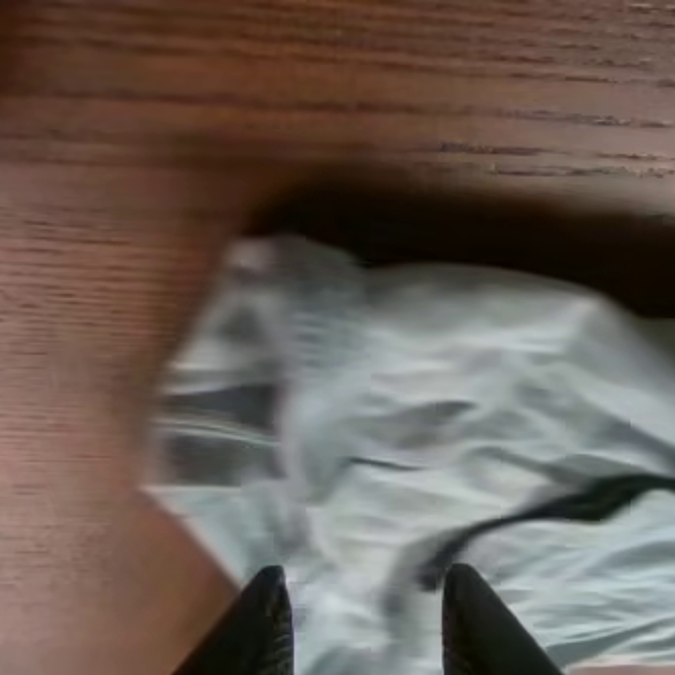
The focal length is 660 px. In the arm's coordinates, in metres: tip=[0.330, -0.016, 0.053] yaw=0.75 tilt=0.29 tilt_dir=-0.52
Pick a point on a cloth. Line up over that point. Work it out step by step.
Cloth: at (404, 402)
Spot straight below the gripper: (348, 381)
Offset right in the image ≈ 0.011 m
Offset up in the image ≈ -0.006 m
Image right, in the arm's axes = (cos(yaw), sin(yaw)) = (cos(0.75), sin(0.75)) = (0.732, 0.682)
Image up, in the arm's axes = (-sin(yaw), cos(yaw)) = (-0.682, 0.732)
Move = offset right · image right + offset up · image up = 0.011 · (0.732, 0.682) + (-0.006) · (-0.682, 0.732) = (0.012, 0.003) m
Goal = tip + move = (0.330, -0.016) + (0.012, 0.003) = (0.342, -0.013) m
Distance to move = √(0.012² + 0.003²) = 0.012 m
Lined up already (within 0.02 m)? 0.012 < 0.02, so yes
